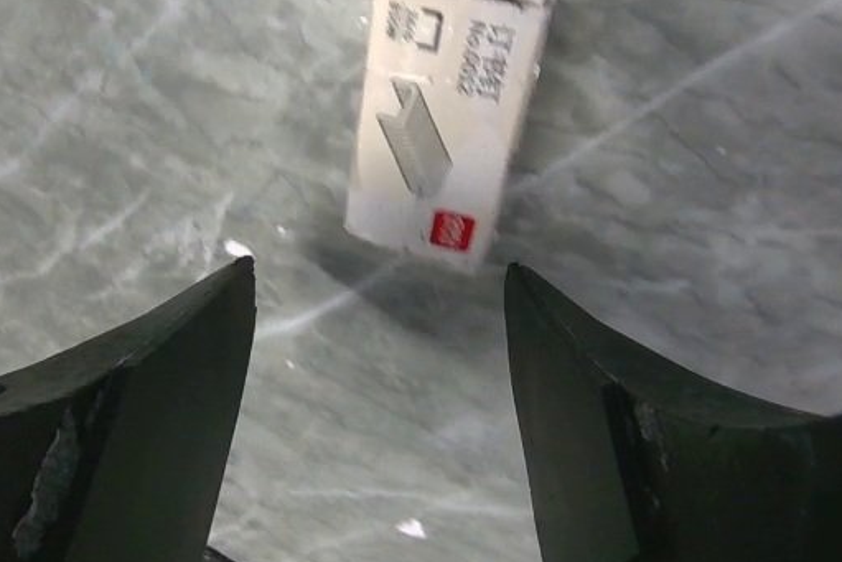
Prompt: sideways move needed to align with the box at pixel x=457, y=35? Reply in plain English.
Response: Around 1.5 cm to the right.

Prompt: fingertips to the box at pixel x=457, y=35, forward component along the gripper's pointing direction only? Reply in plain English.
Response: Around 1.2 cm forward.

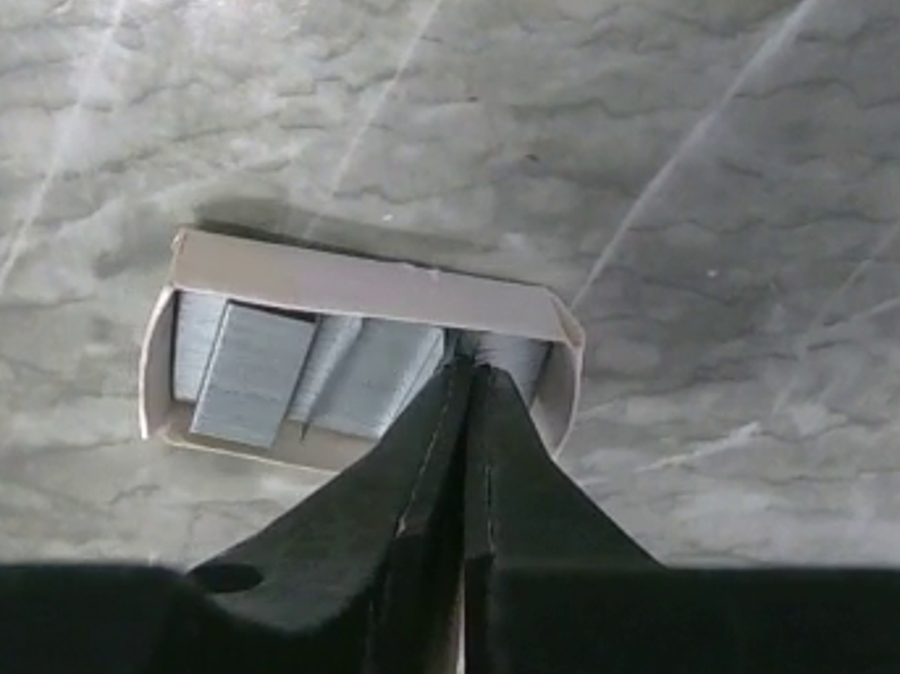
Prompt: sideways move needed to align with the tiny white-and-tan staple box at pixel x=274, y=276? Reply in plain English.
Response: Around 2.8 cm to the left.

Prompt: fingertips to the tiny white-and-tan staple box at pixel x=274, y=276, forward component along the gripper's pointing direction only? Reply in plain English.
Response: Around 1.0 cm forward.

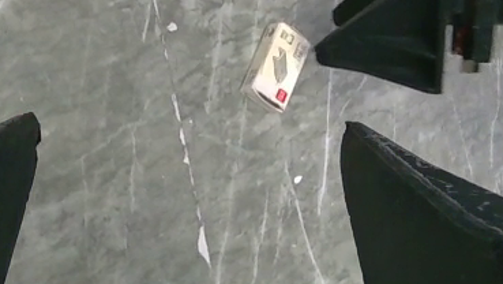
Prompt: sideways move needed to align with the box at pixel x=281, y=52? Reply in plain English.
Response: Around 5.4 cm to the right.

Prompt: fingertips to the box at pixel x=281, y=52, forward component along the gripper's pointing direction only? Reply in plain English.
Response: Around 16.0 cm forward.

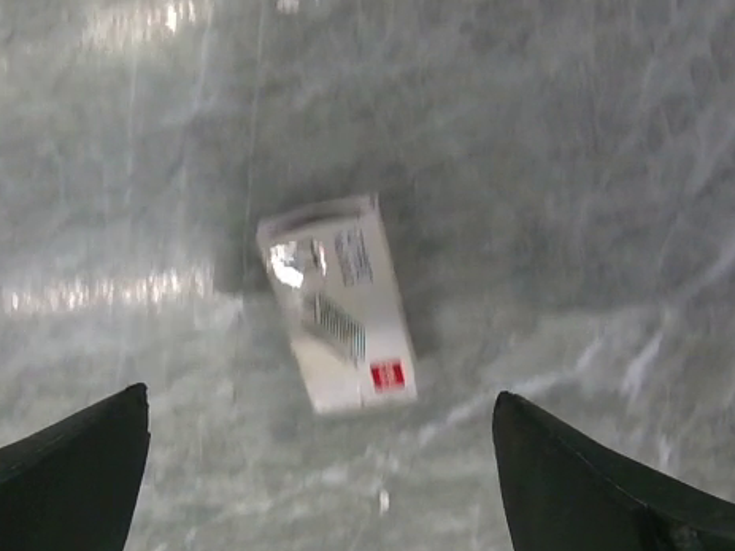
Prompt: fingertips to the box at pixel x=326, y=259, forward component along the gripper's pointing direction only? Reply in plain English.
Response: Around 3.1 cm forward.

